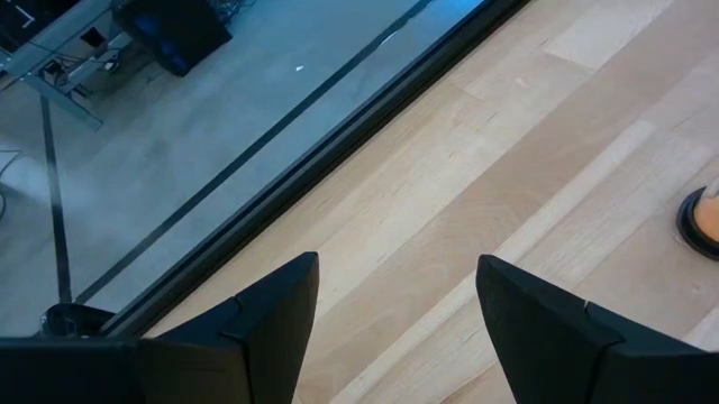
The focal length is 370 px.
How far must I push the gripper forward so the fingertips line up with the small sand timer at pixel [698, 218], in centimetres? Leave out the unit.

8.4

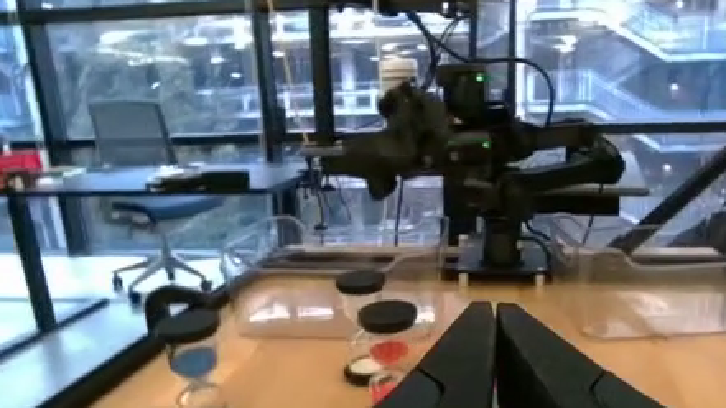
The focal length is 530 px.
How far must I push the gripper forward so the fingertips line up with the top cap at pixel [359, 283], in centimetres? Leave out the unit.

34.1

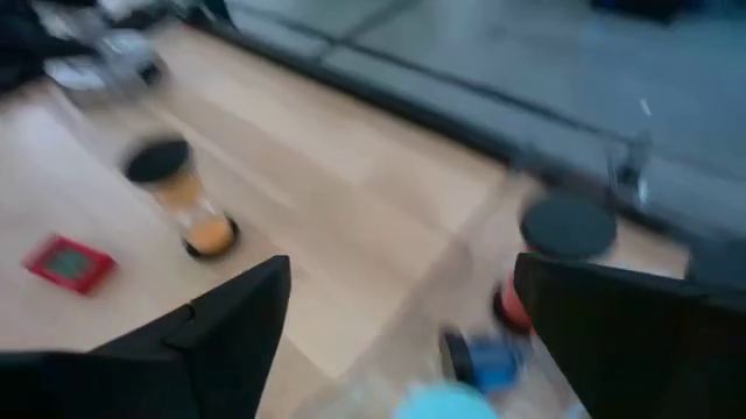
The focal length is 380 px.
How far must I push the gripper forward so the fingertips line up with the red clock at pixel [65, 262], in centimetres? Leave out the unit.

18.0

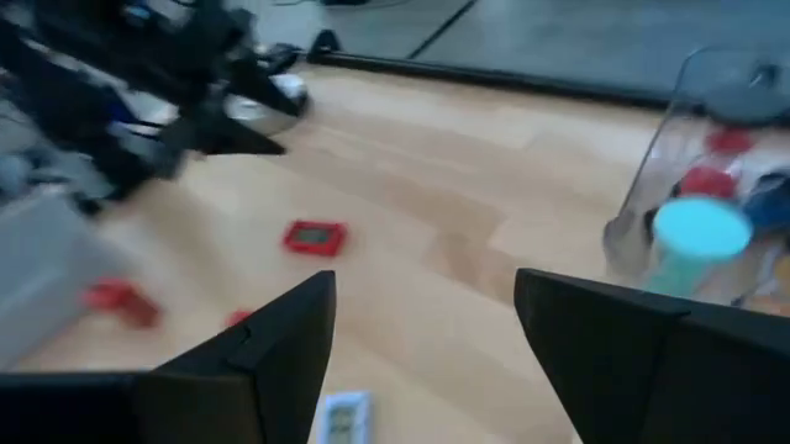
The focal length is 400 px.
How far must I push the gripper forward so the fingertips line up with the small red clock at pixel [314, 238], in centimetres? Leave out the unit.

29.5

